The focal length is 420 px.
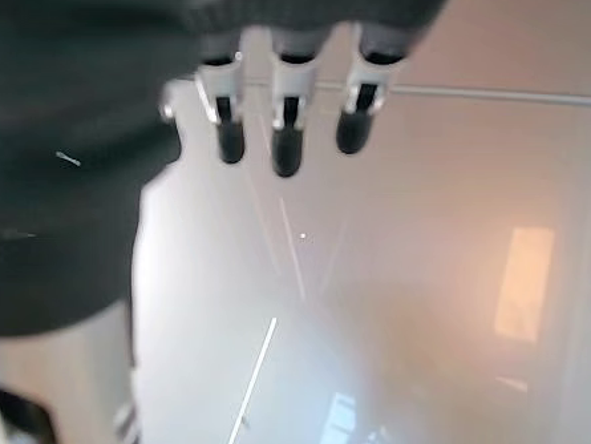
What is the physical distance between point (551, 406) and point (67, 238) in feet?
0.93

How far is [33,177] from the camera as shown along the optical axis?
5.3 centimetres

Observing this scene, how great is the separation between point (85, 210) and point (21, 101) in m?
0.02

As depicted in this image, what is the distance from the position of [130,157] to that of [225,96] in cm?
10.9

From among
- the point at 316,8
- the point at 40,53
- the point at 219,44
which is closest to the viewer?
the point at 40,53

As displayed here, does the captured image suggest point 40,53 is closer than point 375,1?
Yes

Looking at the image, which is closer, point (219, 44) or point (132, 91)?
point (132, 91)

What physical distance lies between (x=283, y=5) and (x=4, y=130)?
43 millimetres

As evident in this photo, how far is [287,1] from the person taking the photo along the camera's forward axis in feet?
0.22

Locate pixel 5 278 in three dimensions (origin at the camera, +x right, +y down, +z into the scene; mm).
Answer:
(-43, 8, 57)

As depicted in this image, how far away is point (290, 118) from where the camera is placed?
176mm

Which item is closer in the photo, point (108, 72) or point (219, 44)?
point (108, 72)

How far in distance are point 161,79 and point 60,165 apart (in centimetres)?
1.8

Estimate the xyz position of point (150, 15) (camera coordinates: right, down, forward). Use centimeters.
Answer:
(-1.8, -2.5, 5.2)

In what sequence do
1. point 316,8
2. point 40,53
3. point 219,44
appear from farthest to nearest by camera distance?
1. point 219,44
2. point 316,8
3. point 40,53

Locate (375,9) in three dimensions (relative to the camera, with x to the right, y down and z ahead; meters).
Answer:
(0.012, -0.033, 0.073)

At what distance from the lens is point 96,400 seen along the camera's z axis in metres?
0.07

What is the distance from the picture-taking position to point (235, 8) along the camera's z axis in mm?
64

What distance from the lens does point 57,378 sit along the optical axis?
6.6cm

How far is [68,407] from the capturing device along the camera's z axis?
0.227 feet

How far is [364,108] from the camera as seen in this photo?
0.17m

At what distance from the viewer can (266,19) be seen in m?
0.07
